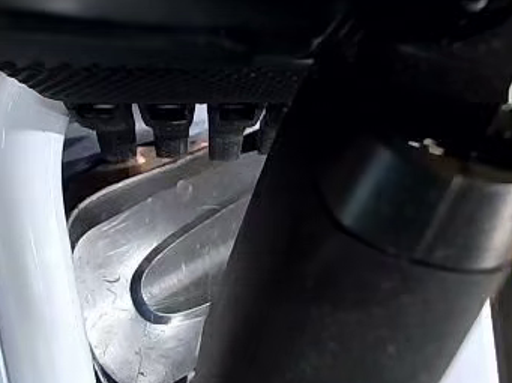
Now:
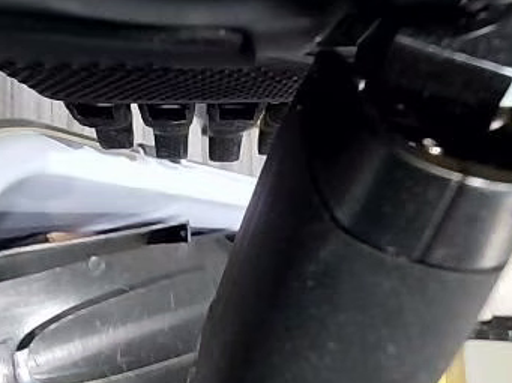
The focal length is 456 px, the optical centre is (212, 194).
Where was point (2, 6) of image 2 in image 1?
on the gripper
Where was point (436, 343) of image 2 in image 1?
on the gripper
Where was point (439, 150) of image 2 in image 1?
on the gripper
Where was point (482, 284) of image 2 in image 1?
on the gripper
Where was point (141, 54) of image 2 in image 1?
on the gripper
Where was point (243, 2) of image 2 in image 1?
on the gripper
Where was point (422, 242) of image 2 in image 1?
on the gripper
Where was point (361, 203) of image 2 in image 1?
on the gripper
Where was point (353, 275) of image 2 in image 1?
on the gripper
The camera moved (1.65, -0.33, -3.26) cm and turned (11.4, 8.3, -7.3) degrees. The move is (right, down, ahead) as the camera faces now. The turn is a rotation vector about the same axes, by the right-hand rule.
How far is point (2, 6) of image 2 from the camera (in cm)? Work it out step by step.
Same point in image 1: it moves with the camera, so can't triangulate
Depth by eye: about 6.0 cm
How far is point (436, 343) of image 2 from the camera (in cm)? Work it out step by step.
Same point in image 1: it moves with the camera, so can't triangulate
Depth by eye: about 6.6 cm
